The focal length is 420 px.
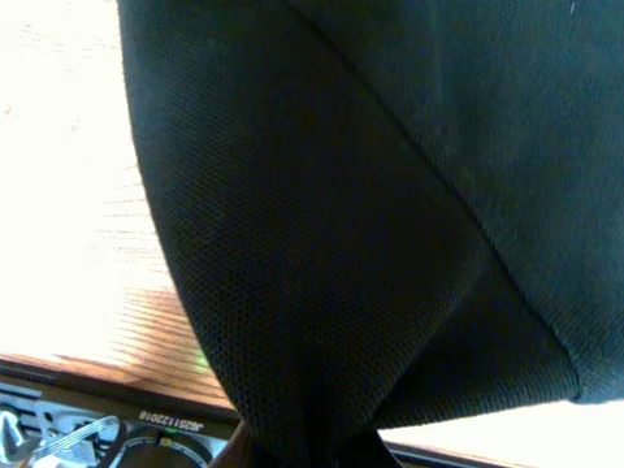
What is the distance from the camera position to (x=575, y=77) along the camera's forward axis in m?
0.18

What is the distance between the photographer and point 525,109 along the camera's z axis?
183 mm

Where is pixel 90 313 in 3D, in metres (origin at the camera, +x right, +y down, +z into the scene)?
(-0.151, 0.054, 0.285)

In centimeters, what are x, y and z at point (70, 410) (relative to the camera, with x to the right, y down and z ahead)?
(-17.0, 12.4, 29.5)

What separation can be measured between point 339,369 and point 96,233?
20.4 cm

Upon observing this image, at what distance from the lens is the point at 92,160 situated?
0.747 feet

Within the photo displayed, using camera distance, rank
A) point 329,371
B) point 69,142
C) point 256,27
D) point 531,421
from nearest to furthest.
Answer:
point 329,371 → point 256,27 → point 69,142 → point 531,421

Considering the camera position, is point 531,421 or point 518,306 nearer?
point 518,306

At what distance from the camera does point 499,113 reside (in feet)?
0.60

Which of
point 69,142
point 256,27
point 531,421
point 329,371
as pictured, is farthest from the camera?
point 531,421

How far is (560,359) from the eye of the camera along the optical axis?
0.586 ft

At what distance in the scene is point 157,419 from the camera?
0.957ft

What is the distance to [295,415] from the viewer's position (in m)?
0.07

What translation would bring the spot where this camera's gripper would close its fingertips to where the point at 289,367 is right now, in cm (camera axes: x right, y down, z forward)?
(-0.4, -0.4, -0.2)

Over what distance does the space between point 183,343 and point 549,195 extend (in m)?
0.23

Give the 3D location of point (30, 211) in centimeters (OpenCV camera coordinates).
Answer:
(-16.8, -1.4, 25.1)

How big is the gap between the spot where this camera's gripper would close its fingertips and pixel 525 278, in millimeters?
130

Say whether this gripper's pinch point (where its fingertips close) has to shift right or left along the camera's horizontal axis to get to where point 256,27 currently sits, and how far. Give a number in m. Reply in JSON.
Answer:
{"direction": "left", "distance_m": 0.022}

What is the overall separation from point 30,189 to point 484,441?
0.33 meters

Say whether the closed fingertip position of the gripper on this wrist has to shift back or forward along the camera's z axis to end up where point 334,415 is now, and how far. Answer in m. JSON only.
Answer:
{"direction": "back", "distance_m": 0.026}

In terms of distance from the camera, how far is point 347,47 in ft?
0.59

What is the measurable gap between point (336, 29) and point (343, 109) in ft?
0.12

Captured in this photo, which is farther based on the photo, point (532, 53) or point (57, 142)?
point (57, 142)

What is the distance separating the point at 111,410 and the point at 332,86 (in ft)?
0.86

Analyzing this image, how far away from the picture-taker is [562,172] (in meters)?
0.18

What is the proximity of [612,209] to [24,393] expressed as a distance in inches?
14.73

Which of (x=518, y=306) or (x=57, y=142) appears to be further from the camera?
(x=57, y=142)
